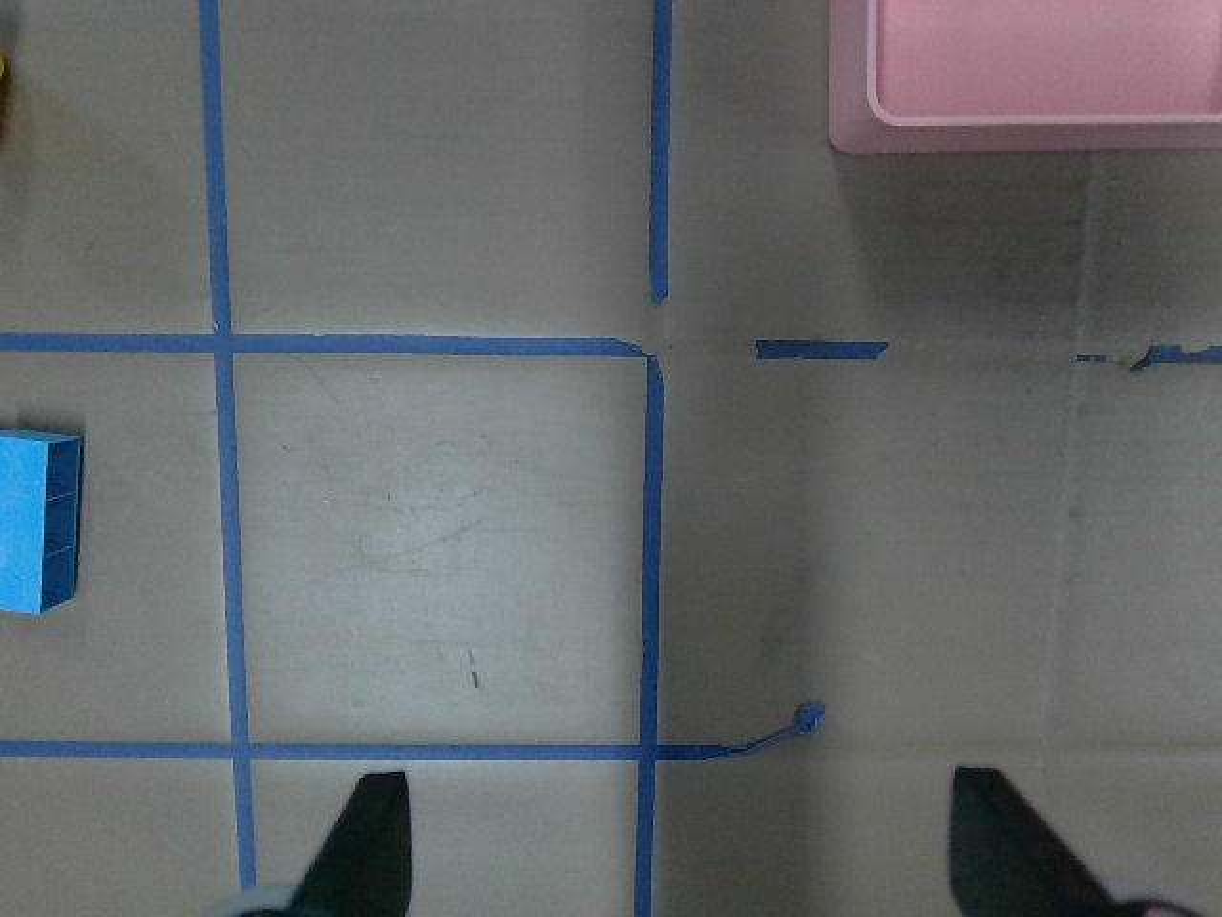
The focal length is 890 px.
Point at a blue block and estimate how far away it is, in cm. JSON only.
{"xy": [37, 520], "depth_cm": 47.1}
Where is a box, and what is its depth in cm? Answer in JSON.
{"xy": [1030, 77], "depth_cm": 47.6}
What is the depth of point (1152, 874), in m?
0.546
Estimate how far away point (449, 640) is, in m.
0.518
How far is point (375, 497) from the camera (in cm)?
50.5
